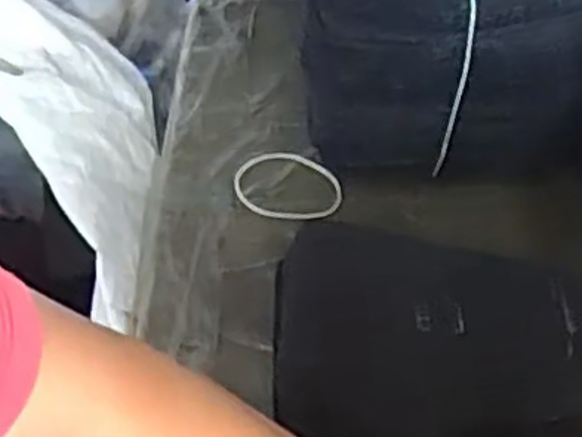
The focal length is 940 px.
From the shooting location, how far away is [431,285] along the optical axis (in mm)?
426

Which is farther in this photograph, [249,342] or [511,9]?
[249,342]

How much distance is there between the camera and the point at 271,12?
0.655 m

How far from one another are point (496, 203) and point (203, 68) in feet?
0.712

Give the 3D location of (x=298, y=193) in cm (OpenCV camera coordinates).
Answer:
(0.4, -1.5, 55.2)

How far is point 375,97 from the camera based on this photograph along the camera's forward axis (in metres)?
0.484

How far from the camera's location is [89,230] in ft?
1.687

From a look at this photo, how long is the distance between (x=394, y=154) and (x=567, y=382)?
0.170 meters

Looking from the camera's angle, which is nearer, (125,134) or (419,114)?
(419,114)

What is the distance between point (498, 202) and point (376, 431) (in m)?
0.177

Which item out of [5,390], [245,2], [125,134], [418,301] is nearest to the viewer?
[5,390]

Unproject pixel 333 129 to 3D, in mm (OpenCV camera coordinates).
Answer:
(23, -48, 507)

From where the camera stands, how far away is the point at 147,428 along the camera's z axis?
305mm

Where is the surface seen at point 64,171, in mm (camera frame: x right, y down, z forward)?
(-131, -28, 545)

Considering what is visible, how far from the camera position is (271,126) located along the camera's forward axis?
23.08 inches

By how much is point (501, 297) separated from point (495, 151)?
12.0 cm

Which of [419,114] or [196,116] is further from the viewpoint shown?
[196,116]

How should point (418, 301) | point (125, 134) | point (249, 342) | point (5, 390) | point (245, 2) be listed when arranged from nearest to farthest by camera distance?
point (5, 390), point (418, 301), point (249, 342), point (125, 134), point (245, 2)

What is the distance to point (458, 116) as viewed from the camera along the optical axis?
0.500 m

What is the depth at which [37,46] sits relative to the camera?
2.002ft

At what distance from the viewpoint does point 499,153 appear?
20.34 inches

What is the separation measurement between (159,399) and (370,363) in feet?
0.430

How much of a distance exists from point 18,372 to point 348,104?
0.859 feet
